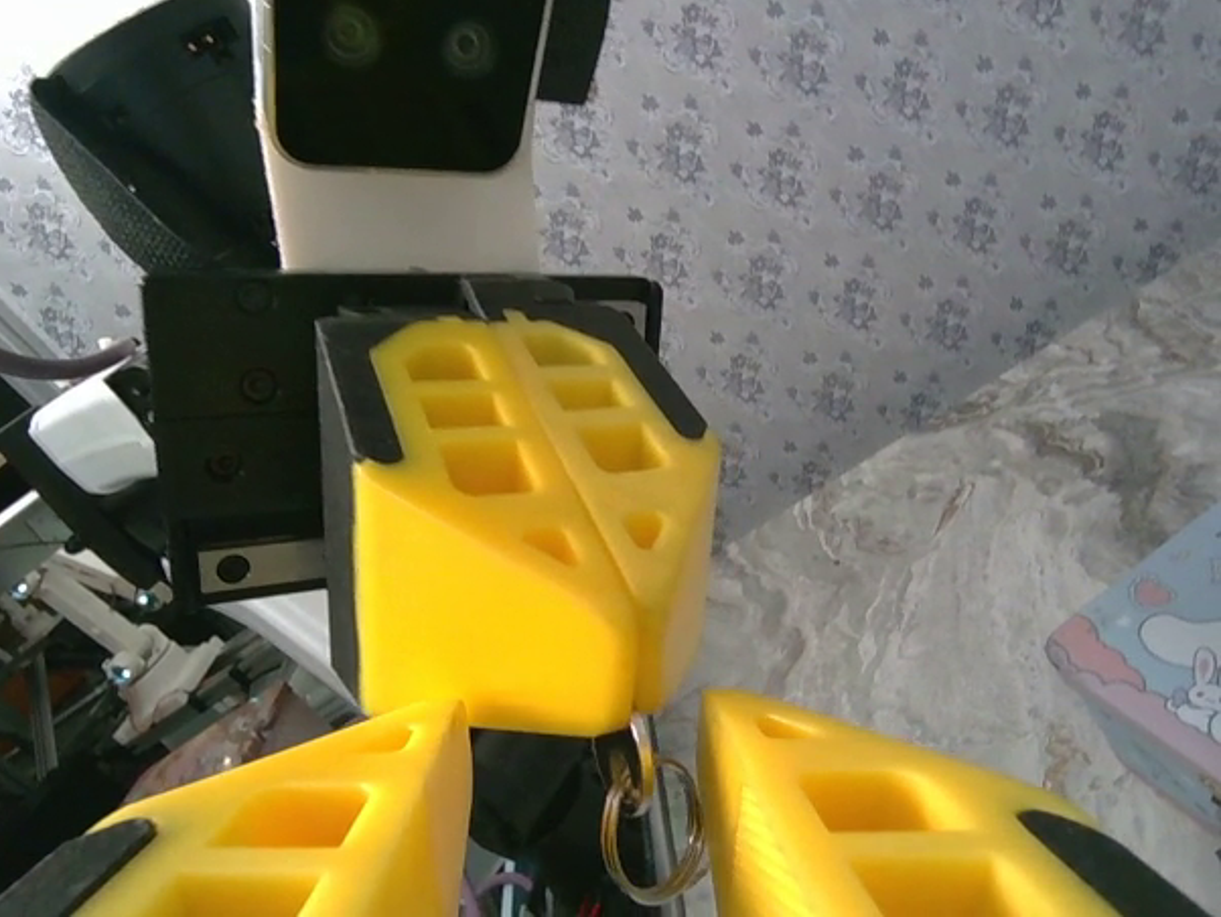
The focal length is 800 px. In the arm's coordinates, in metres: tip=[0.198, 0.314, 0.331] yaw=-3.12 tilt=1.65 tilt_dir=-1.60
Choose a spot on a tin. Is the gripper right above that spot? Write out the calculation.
Tin: at (1151, 654)
Spot straight below the gripper: (583, 730)
Gap right in the image: about 0.119 m
Gap up in the image: about 0.185 m
Image right, in the arm's axes = (cos(yaw), sin(yaw)) = (cos(-3.12), sin(-3.12)) = (-1.000, -0.022)
Image up, in the arm's axes = (-sin(yaw), cos(yaw)) = (0.022, -1.000)
Move = gap right * image right + gap up * image up = 0.119 * (-1.000, -0.022) + 0.185 * (0.022, -1.000) = (-0.115, -0.188) m
New position = tip + move = (0.198, 0.314) + (-0.115, -0.188) = (0.083, 0.126) m
Distance to move = sqrt((-0.115)^2 + (-0.188)^2) = 0.220 m
Lined up (within 0.02 m)? 0.220 >= 0.02, so no
